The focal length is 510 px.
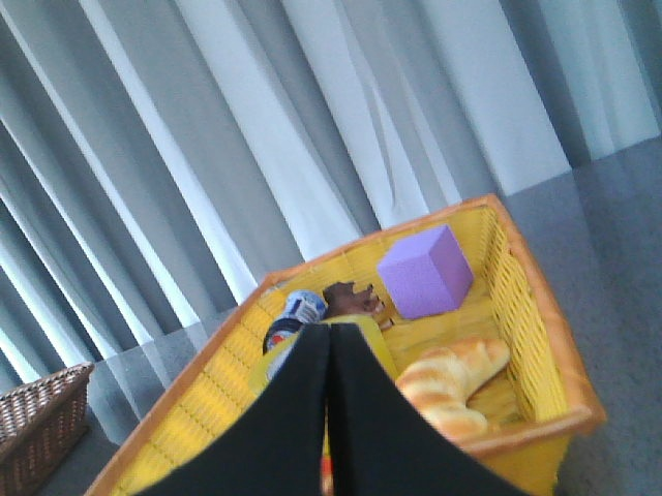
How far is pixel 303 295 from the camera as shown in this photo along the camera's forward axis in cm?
54.2

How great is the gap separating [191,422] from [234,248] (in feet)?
1.466

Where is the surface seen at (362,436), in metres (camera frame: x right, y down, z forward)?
(0.005, 0.027, 0.069)

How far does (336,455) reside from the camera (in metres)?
0.084

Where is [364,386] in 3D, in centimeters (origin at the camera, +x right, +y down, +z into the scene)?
(0.6, 2.5, 8.4)

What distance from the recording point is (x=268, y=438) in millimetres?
68

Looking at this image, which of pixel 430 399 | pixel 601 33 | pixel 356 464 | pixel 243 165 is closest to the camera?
pixel 356 464

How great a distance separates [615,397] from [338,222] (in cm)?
52.4

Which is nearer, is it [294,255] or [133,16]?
[133,16]

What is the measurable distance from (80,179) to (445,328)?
26.13 inches

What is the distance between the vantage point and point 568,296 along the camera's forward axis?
1.376 ft

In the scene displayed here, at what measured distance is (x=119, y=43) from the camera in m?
0.715

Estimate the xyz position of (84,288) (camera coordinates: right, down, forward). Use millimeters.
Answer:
(-422, 92, 890)

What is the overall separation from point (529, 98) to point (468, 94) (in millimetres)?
80

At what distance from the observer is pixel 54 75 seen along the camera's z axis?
29.76 inches

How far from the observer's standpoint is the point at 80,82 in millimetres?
780

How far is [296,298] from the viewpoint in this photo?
540mm

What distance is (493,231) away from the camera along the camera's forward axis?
48.9cm

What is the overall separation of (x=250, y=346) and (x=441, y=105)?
0.462 meters

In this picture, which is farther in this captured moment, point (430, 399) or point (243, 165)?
point (243, 165)

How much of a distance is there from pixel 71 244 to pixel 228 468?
932mm

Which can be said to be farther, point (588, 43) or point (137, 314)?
point (137, 314)

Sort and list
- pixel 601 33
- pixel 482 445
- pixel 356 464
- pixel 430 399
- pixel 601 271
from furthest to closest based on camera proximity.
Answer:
pixel 601 33 > pixel 601 271 > pixel 430 399 > pixel 482 445 > pixel 356 464
